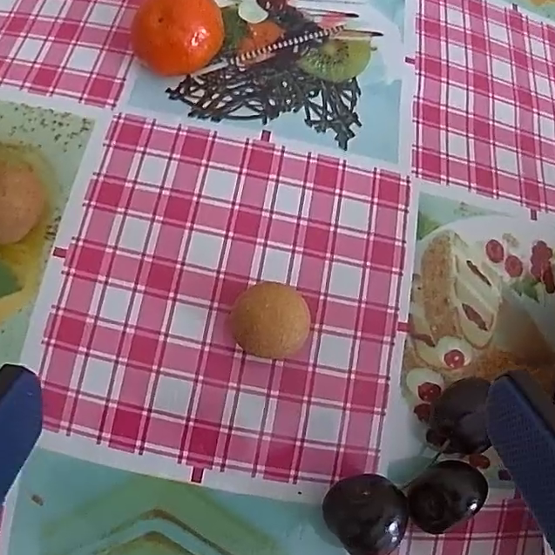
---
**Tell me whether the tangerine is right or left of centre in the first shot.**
Left.

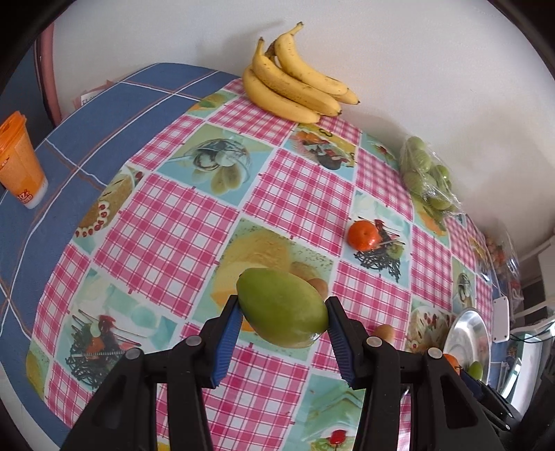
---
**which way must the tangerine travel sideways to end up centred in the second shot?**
Left.

